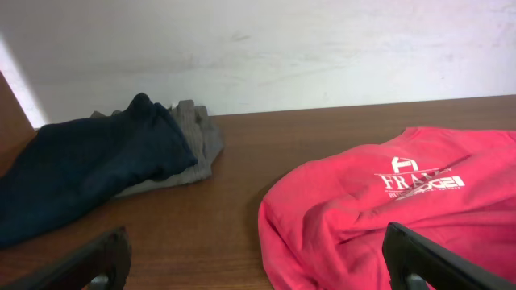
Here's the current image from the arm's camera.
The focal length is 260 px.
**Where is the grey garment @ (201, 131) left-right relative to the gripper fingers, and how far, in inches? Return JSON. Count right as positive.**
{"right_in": -4.4}

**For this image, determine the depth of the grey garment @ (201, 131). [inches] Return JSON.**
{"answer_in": 20.1}

